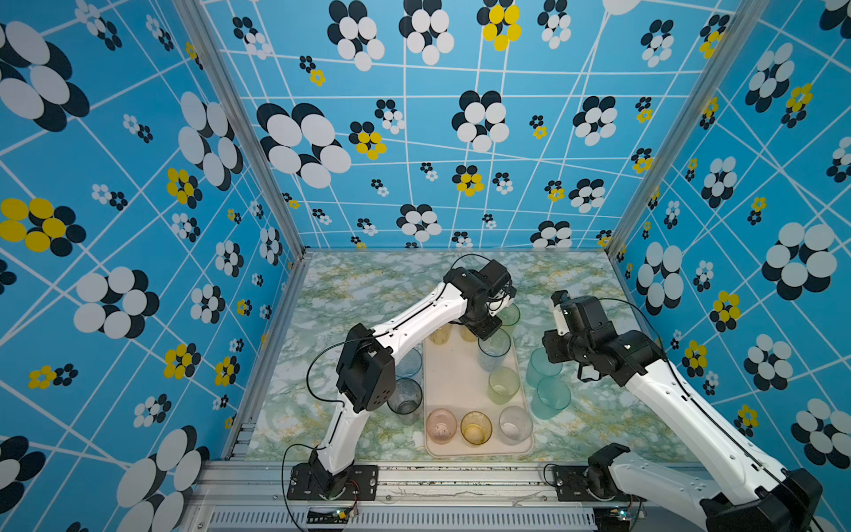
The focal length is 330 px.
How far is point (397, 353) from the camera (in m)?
0.516
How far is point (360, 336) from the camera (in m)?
0.521
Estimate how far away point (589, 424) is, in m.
0.836
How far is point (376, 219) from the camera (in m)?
1.174
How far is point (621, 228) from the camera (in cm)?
116.1
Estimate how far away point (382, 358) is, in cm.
49.4
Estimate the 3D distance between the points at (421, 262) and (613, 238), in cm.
72.0
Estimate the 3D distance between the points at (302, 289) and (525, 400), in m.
0.796
